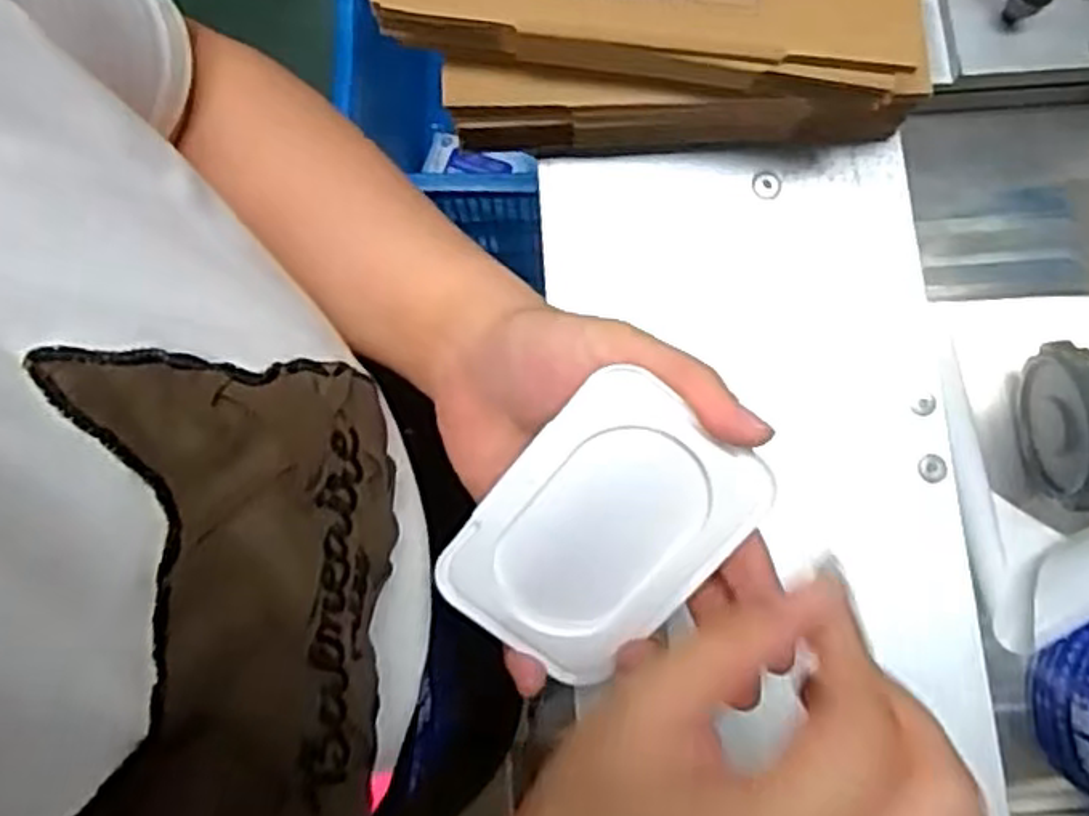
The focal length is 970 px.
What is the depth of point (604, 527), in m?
0.323
